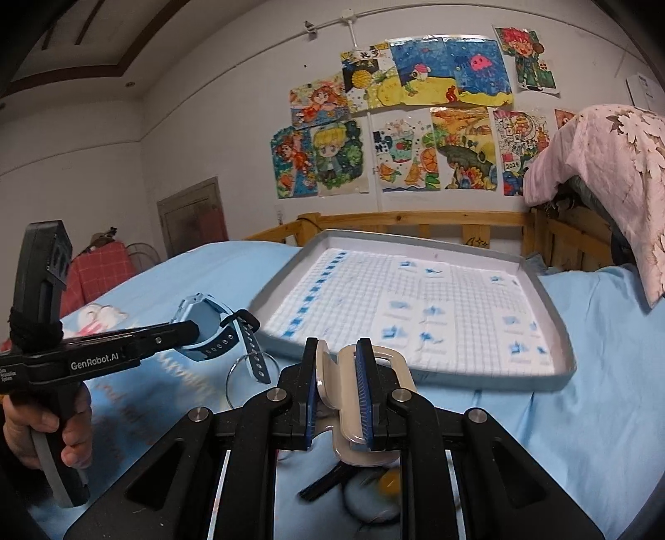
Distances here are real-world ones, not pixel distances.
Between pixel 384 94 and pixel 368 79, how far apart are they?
109 mm

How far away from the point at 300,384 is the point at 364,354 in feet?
0.105

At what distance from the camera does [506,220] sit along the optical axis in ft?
2.791

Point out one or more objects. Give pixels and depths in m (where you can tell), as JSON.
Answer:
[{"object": "thin wire bangle", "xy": [249, 374]}, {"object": "cream hair clip", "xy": [395, 361], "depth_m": 0.118}, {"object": "wooden bed rail", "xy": [415, 220], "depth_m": 1.020}, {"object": "watch", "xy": [208, 328], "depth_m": 0.184}, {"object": "shallow grey tray", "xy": [282, 282], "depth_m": 0.337}, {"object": "pink quilt", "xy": [615, 166]}]

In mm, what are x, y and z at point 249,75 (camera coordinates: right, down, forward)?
(-501, -1198, 1078)

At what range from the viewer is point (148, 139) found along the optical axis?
1.638 m

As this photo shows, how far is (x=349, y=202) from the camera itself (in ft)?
3.807

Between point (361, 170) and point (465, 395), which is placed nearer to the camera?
point (465, 395)

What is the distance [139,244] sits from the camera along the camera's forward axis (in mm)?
1751

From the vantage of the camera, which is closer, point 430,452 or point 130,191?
point 430,452

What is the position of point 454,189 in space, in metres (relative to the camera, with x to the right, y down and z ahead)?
(0.501, -0.380, 0.943)

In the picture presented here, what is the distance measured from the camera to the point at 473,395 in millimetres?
193

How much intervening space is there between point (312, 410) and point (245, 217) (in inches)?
60.64

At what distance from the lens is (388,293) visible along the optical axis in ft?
1.075

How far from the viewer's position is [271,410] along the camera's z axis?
6.5 cm

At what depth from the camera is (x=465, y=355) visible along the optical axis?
231 mm

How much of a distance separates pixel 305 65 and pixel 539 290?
136.5 cm

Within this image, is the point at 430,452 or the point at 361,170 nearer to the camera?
the point at 430,452
